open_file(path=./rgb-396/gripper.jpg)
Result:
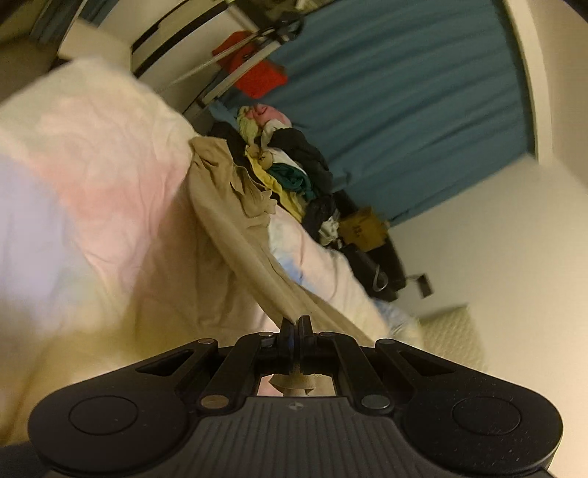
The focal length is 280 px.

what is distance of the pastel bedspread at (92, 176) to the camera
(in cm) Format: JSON {"answer_cm": 34}
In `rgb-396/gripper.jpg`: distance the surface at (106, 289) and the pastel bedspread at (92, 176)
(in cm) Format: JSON {"answer_cm": 19}
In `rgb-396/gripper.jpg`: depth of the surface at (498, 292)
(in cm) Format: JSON {"answer_cm": 162}
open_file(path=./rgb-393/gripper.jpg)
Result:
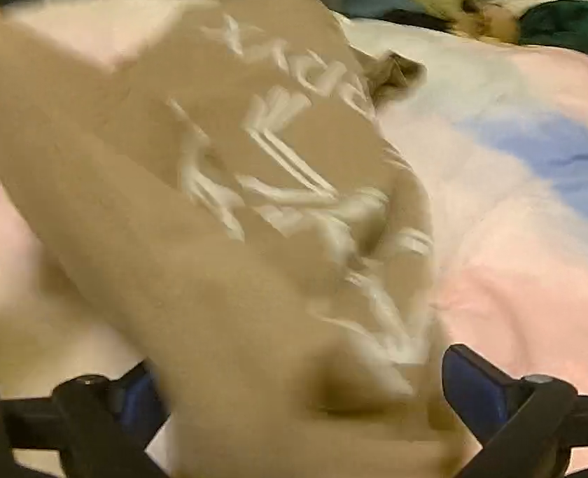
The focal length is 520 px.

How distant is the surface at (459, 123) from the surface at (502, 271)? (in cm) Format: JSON {"answer_cm": 16}
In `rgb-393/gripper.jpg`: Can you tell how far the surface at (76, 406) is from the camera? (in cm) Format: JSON {"answer_cm": 8}
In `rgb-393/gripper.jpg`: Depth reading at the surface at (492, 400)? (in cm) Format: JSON {"answer_cm": 10}
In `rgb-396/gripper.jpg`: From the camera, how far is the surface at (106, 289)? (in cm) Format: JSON {"answer_cm": 31}
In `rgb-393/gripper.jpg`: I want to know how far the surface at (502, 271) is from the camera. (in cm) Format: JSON {"answer_cm": 26}
